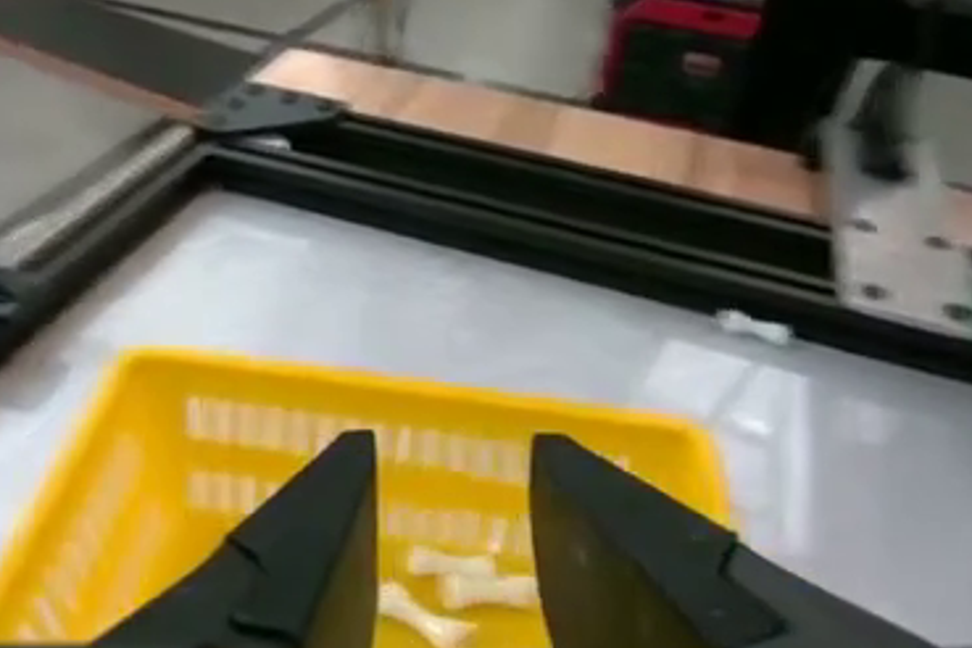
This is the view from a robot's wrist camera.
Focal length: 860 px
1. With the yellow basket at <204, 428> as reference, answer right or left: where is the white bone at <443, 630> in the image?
right
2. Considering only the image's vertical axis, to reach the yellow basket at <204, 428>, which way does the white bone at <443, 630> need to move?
up
